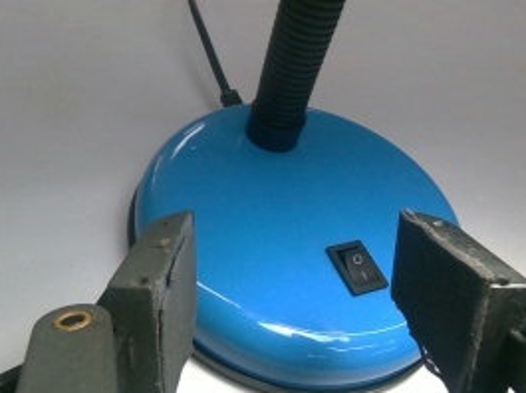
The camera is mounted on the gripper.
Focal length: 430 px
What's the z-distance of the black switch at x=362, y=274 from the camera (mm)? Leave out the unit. 153
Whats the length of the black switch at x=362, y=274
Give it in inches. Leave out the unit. 0.8
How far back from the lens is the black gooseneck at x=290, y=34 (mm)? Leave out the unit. 154
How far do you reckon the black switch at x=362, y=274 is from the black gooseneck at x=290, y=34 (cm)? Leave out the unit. 8.9
